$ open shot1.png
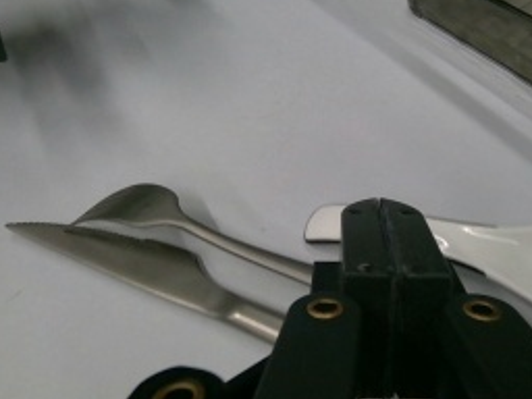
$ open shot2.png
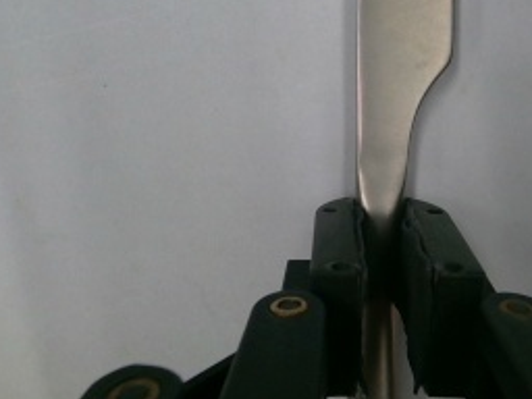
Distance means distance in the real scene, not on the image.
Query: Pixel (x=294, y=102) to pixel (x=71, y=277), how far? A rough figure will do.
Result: 3 in
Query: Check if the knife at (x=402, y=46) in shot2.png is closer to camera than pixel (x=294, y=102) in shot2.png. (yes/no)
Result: Yes
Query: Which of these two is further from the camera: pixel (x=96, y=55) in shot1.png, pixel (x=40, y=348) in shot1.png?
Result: Pixel (x=96, y=55) in shot1.png
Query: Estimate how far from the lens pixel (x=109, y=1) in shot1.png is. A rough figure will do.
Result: 13 in
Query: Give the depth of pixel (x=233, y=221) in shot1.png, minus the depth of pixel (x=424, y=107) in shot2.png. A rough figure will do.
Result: 4 in
